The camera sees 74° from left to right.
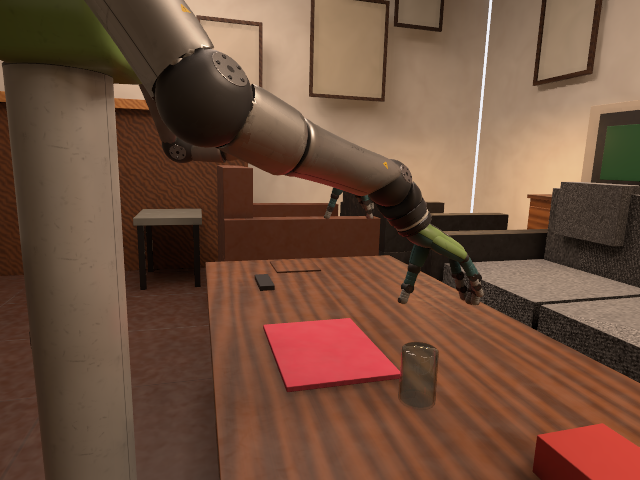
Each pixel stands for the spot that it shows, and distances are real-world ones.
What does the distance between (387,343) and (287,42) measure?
368.0 centimetres

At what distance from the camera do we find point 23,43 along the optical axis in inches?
22.56

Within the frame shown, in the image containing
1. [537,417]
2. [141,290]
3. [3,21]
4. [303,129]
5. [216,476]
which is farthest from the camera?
[141,290]

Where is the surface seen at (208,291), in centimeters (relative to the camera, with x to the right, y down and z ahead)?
(-36.9, 17.1, 141.1)

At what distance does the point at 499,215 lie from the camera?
2700 mm

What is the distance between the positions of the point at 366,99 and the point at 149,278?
2.56m

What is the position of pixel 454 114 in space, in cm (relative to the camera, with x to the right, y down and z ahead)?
(145.7, -136.0, 461.6)

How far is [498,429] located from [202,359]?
4.939ft

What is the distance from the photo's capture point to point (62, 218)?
648mm

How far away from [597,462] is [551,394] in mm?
291

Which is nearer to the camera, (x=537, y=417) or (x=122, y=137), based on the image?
(x=537, y=417)

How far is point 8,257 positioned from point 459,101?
14.426 feet

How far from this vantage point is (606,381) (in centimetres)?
88.4

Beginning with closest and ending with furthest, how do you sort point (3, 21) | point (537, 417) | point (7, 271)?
point (3, 21)
point (537, 417)
point (7, 271)

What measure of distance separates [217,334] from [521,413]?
0.69m

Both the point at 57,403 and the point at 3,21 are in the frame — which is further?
the point at 57,403

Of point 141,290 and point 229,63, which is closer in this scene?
point 229,63

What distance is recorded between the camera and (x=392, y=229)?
251.6 cm

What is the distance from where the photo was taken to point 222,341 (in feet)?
3.37

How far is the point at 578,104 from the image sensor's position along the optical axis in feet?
11.32

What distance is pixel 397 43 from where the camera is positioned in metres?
4.30

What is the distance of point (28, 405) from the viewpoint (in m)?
1.55

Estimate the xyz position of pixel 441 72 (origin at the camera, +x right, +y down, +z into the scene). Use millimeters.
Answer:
(1280, -1764, 4488)
